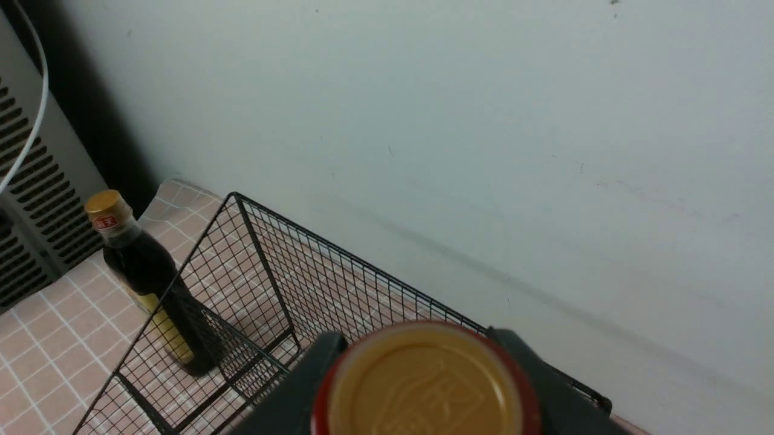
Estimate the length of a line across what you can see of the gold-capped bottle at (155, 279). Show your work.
Physical size ~ 5.3 cm
Opposite edges: (132, 296), (175, 266)
Size in pixels = sqrt((175 - 132)**2 + (296 - 266)**2) = 52 px
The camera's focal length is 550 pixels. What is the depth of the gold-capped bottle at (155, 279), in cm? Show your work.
Distance = focal length * physical size / size in pixels = 550 * 5.3 / 52 = 56.1 cm
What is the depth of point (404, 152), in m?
0.535
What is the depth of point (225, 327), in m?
0.516
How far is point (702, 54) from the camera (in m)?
0.303
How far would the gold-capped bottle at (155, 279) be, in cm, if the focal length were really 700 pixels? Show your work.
Distance = focal length * physical size / size in pixels = 700 * 5.3 / 52 = 71.3 cm
